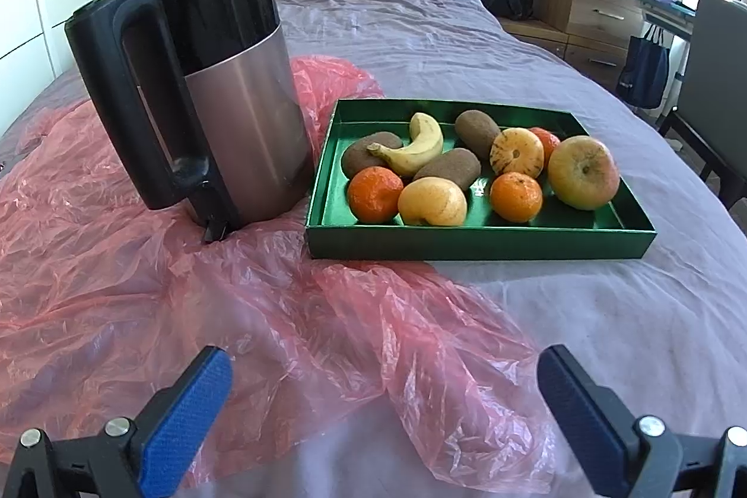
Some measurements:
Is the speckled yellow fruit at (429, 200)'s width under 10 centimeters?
yep
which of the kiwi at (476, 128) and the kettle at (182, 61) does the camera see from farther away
the kiwi
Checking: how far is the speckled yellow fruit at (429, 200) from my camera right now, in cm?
around 26.2 centimeters
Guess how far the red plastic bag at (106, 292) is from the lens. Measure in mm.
around 232 millimeters
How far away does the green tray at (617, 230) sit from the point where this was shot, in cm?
around 25.7 centimeters
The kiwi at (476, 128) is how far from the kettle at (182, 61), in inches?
around 11.2 inches
